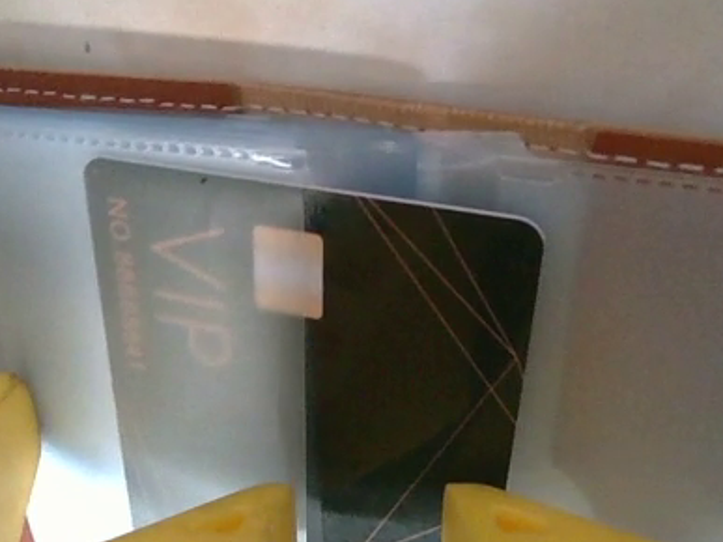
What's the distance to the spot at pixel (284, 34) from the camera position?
87 millimetres.
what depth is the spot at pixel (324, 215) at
80 millimetres.
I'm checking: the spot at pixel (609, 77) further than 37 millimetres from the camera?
Yep.
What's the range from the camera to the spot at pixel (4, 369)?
113 millimetres.
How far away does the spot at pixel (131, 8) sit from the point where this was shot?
94 millimetres.
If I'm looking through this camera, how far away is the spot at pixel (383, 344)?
85 millimetres.
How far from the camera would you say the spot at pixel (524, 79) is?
79 millimetres.
